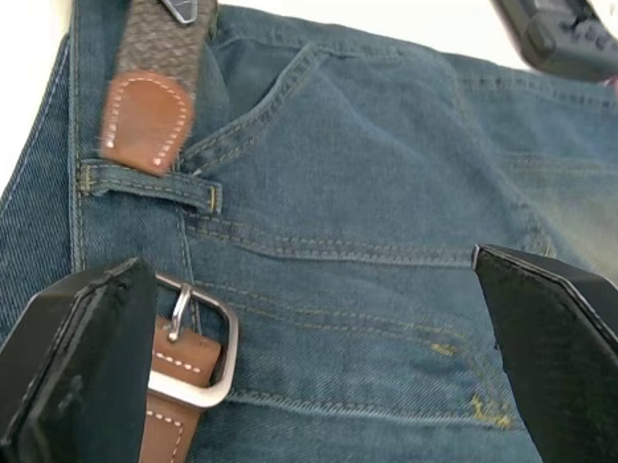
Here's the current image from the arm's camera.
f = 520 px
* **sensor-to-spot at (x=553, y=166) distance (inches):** 13
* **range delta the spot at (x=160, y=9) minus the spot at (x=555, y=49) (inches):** -8
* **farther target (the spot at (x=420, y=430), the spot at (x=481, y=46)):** spot at (x=481, y=46)
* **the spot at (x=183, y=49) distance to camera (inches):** 8
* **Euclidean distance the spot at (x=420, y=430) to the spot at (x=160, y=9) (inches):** 7
